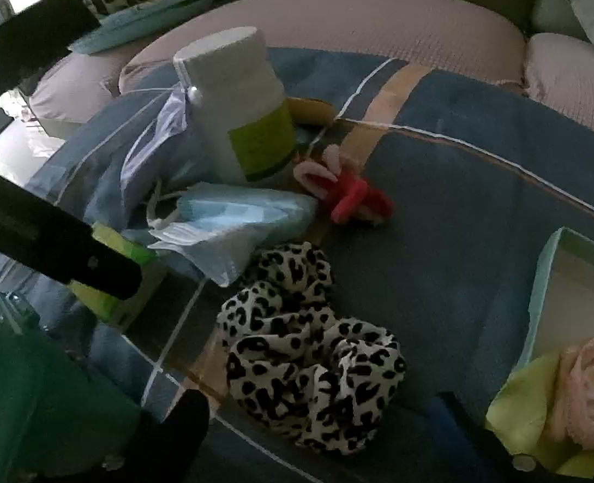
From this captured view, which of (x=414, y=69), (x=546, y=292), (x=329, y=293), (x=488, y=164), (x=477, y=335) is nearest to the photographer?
(x=546, y=292)

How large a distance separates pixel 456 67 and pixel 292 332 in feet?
1.223

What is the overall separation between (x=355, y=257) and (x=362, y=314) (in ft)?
0.102

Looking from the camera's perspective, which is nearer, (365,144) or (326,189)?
(326,189)

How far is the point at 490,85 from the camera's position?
26.4 centimetres

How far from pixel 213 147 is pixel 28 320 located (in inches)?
5.28

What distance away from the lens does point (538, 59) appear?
39.0cm

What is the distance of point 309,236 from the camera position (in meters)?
0.178

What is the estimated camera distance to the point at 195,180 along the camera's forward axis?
227 mm

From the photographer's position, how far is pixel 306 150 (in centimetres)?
22.6

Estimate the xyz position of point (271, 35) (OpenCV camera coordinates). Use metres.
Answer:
(-0.041, -0.311, 0.433)

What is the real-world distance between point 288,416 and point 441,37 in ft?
1.608

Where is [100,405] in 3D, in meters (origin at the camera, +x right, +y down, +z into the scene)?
(-0.084, 0.064, 0.110)

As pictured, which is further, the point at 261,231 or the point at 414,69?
the point at 414,69

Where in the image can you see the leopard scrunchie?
(310, 355)

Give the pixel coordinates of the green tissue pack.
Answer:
(119, 300)

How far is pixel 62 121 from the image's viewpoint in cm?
90.5

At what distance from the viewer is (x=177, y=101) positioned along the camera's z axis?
19.0 centimetres

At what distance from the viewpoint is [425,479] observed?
3.87 inches
